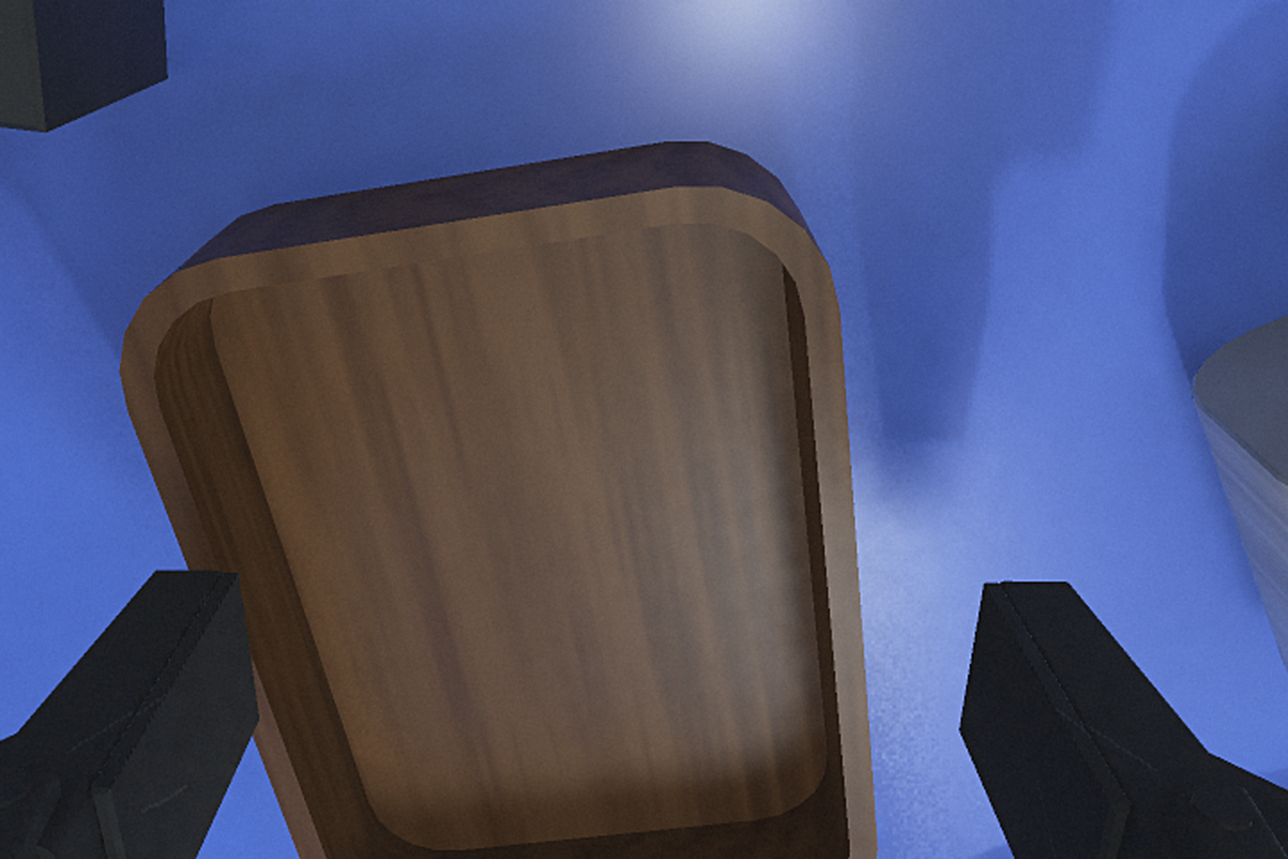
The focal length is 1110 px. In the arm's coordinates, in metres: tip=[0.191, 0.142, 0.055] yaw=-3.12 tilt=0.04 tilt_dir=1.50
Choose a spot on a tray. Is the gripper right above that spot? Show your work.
Tray: pixel (528, 509)
Where the gripper would land: (610, 544)
Gap right in the image ≈ -0.011 m
Gap up in the image ≈ 0.005 m
Image right, in the arm's axes = (cos(yaw), sin(yaw)) = (cos(-3.12), sin(-3.12)) = (-1.000, -0.022)
Image up, in the arm's axes = (-sin(yaw), cos(yaw)) = (0.022, -1.000)
Move = gap right · image right + gap up · image up = -0.011 · (-1.000, -0.022) + 0.005 · (0.022, -1.000) = (0.011, -0.005) m
Target = tip + move = (0.191, 0.142) + (0.011, -0.005) = (0.202, 0.137) m
Length of the move = √(0.011² + (-0.005)²) = 0.012 m
Lined up (within 0.02 m)? 0.012 < 0.02, so yes
